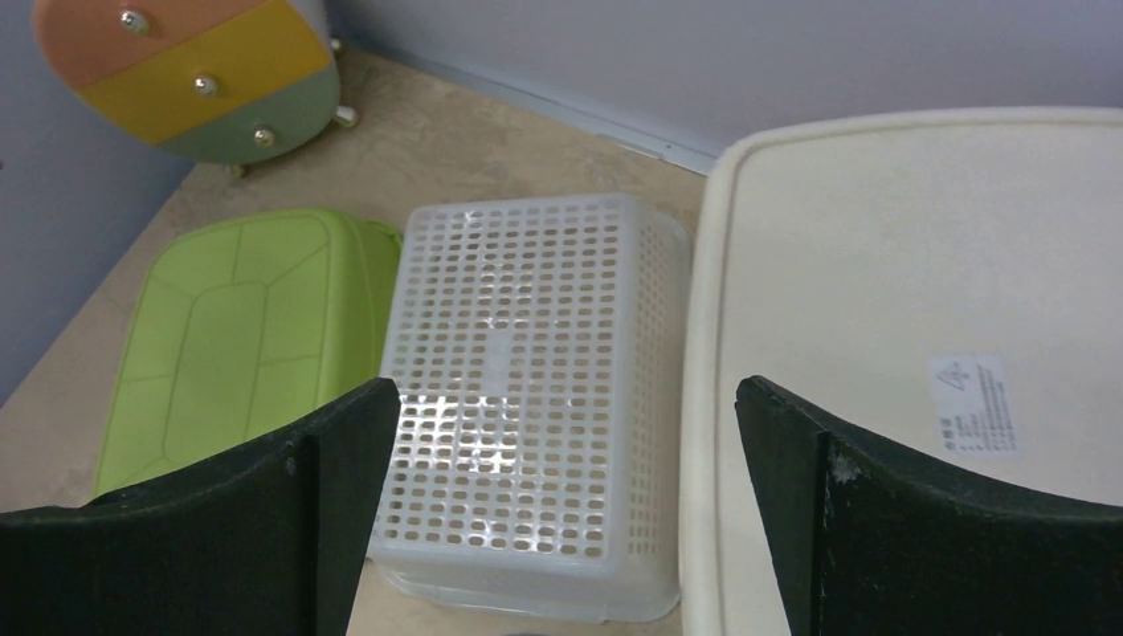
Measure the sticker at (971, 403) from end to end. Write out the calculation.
Physical span ≈ 4.6 cm
Opposite edges: (963, 355), (980, 455)
Span in the image = √((980 − 963)² + (455 − 355)²) = 101 px
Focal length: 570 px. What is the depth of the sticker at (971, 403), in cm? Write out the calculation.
Distance = focal length × physical span ÷ span in the image = 570 × 4.6 ÷ 101 = 26.0 cm
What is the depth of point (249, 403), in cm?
47.7
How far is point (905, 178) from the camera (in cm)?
30.3
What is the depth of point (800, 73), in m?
0.423
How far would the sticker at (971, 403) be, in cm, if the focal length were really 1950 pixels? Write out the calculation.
Distance = focal length × physical span ÷ span in the image = 1950 × 4.6 ÷ 101 = 88.8 cm
